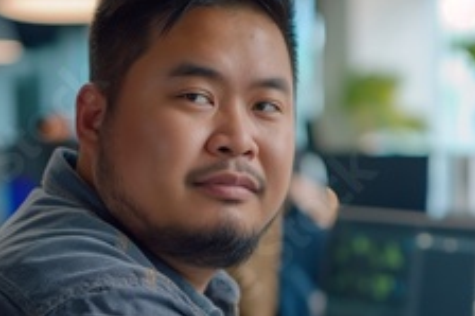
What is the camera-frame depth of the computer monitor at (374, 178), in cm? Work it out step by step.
Edges: (328, 180), (427, 183)
Physical size parallel to the image plane: about 29.0 cm
Size in pixels = sqrt((427 - 328)^2 + (183 - 180)^2) = 99 px
Focal length: about 1040 px
Distance = focal length * physical size / size in pixels = 1040 * 29.0 / 99 = 304.6 cm
